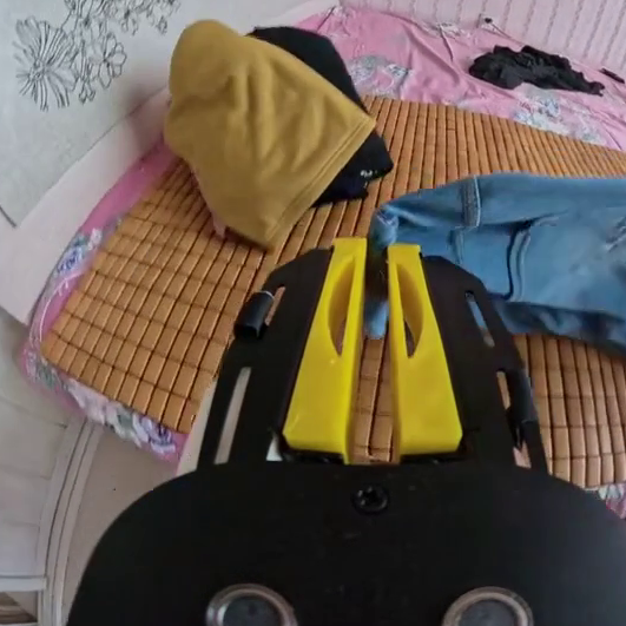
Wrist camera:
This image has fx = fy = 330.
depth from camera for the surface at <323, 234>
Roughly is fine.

65 centimeters.

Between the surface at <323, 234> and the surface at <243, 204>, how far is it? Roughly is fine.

17 centimeters.

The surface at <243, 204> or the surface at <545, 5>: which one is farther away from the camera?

The surface at <545, 5>.

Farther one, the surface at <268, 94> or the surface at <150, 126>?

The surface at <150, 126>.

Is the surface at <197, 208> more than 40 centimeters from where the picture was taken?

Yes.

